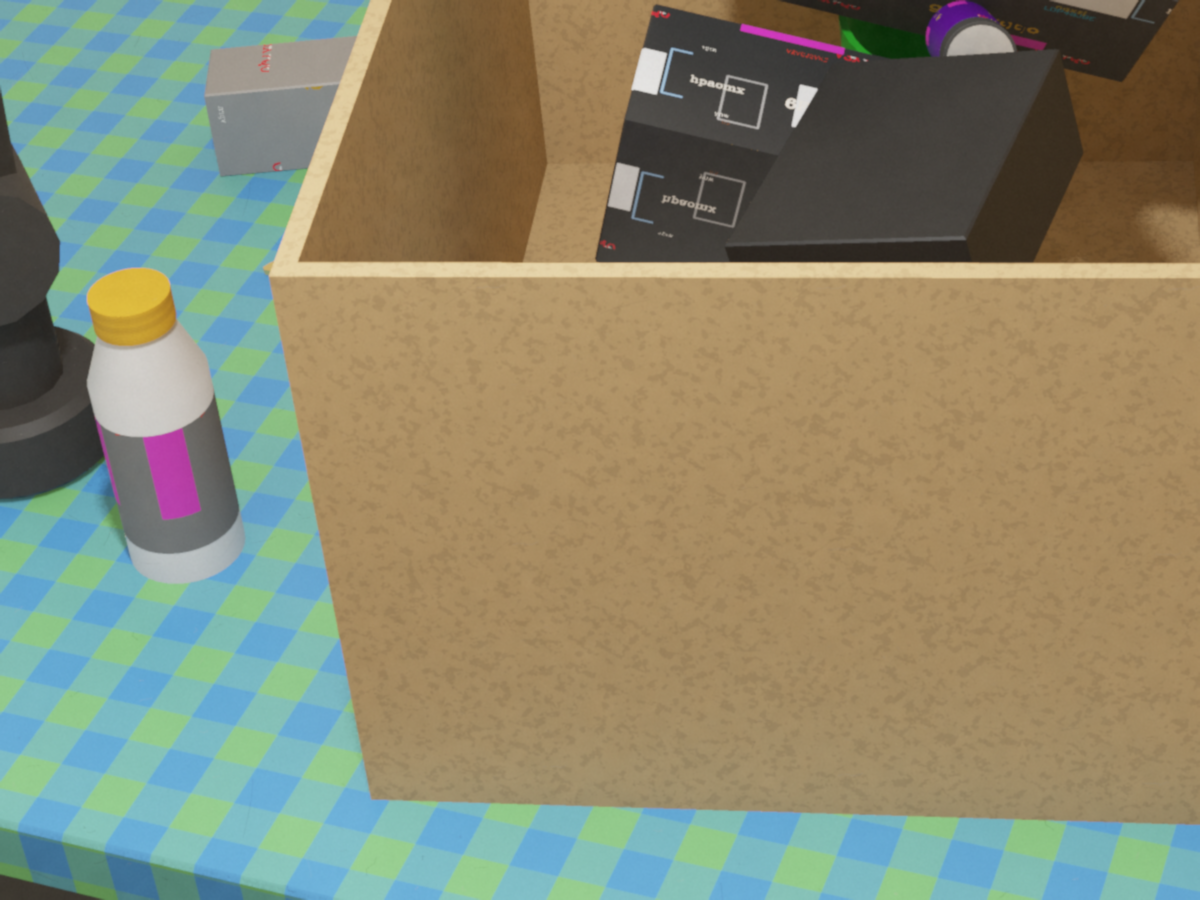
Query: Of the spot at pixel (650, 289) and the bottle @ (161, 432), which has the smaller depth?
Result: spot at pixel (650, 289)
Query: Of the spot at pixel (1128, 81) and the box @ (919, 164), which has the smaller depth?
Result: box @ (919, 164)
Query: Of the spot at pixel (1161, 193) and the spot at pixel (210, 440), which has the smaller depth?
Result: spot at pixel (210, 440)
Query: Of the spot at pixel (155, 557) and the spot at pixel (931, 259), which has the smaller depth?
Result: spot at pixel (931, 259)
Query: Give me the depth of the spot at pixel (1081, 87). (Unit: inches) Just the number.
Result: 46.7
